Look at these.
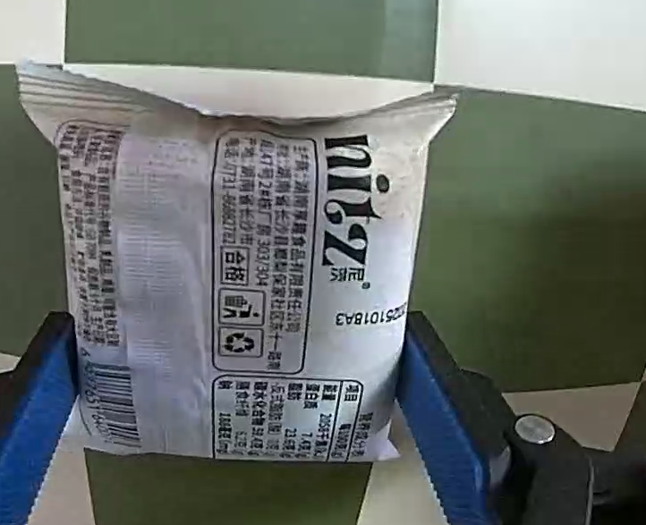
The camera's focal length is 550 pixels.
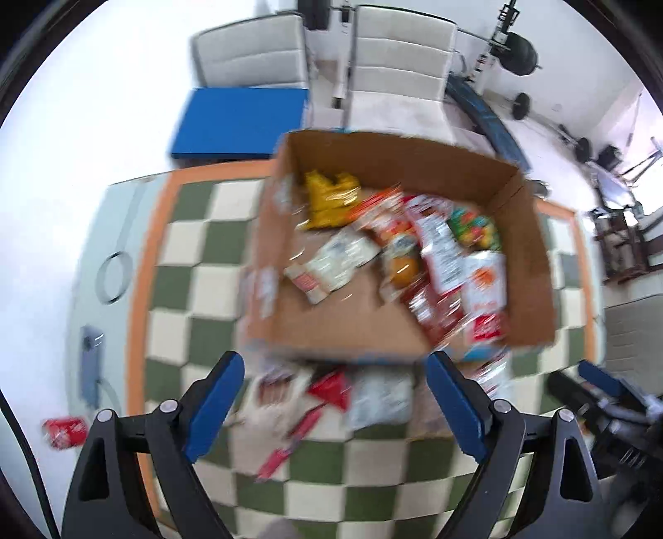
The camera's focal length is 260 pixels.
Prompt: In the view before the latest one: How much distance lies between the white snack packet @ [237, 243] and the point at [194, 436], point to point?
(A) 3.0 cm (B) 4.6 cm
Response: B

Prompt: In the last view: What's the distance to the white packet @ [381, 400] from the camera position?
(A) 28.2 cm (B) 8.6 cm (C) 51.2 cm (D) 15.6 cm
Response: A

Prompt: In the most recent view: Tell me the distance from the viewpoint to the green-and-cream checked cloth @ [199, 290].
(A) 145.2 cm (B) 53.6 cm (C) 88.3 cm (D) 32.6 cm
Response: D

